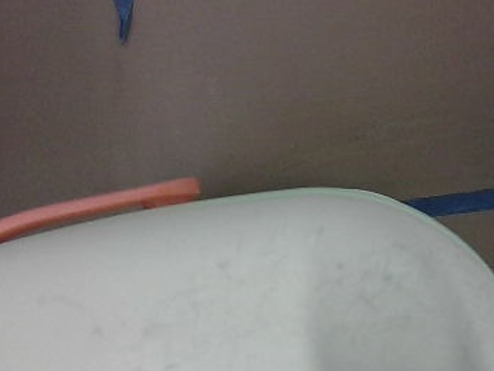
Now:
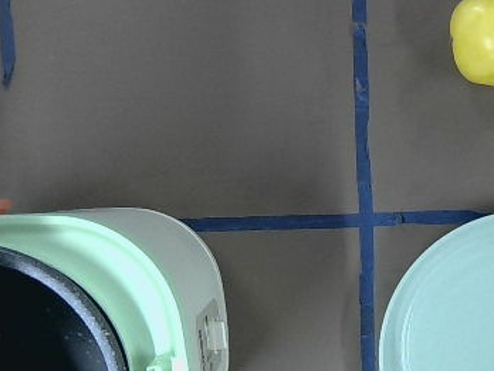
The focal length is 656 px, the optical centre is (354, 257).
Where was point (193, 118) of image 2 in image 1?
[392, 56]
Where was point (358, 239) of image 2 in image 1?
out of view
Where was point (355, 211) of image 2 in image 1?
out of view
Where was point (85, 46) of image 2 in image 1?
out of view
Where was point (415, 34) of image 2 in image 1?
out of view
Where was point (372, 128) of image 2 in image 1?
out of view
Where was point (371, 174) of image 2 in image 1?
out of view
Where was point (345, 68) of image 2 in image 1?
out of view
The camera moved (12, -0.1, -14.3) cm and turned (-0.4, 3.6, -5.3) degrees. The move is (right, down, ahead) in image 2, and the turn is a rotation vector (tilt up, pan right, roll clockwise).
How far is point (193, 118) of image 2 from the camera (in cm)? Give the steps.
Match in image 1: (392, 56)
Lens distortion: small
Corrected for the turn = (392, 56) rotated by (0.4, -3.6, 5.3) degrees = (369, 54)
Parallax in x = 369 - 193 = 176 px
Pixels from centre = 369 - 354 = 15 px
Depth = (focal length * move right - pixels from centre * move ahead) / parallax = (656 * 12 - 15 * (-14.3)) / 176 = (7872 - (-214.5)) / 176 = 8086.5 / 176 = 45.9 cm
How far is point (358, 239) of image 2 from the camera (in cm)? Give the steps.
Match in image 1: out of view, so can't triangulate
Depth by eye ≈ 47.2 cm
